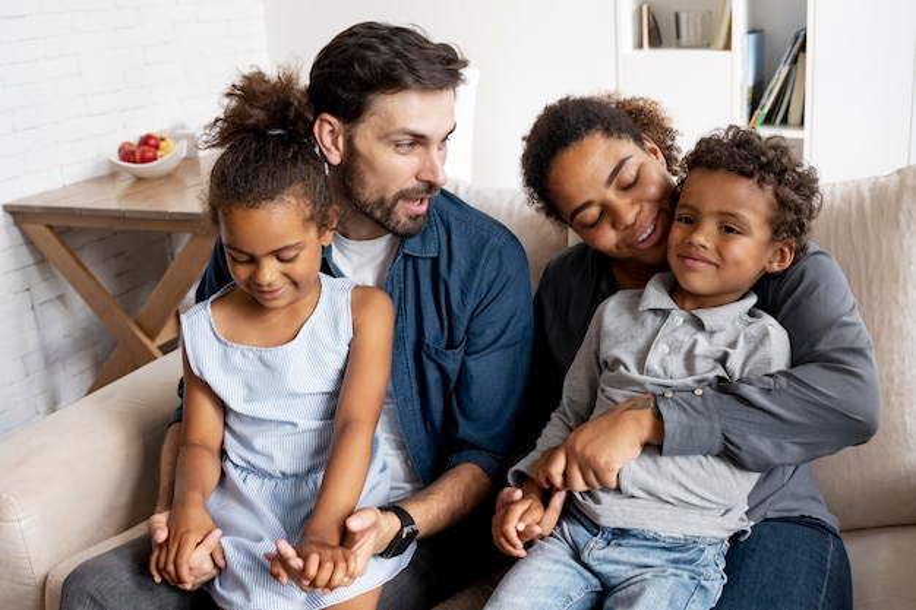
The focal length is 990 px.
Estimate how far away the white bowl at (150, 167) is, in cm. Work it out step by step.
Edges: (112, 164), (188, 144)
Physical span ~ 26.6 cm
Span in the image = sqrt((188 - 112)**2 + (164 - 144)**2) = 79 px
Depth = focal length * physical span / span in the image = 990 * 26.6 / 79 = 333.3 cm
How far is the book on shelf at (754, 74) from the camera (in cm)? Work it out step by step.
Edges: (750, 30), (750, 119)
Physical span ~ 35.0 cm
Span in the image = 119 - 30 = 89 px
Depth = focal length * physical span / span in the image = 990 * 35.0 / 89 = 389.3 cm
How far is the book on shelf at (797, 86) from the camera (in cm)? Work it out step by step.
Edges: (801, 52), (795, 127)
Physical span ~ 28.9 cm
Span in the image = sqrt((801 - 795)**2 + (127 - 52)**2) = 75 px
Depth = focal length * physical span / span in the image = 990 * 28.9 / 75 = 381.5 cm
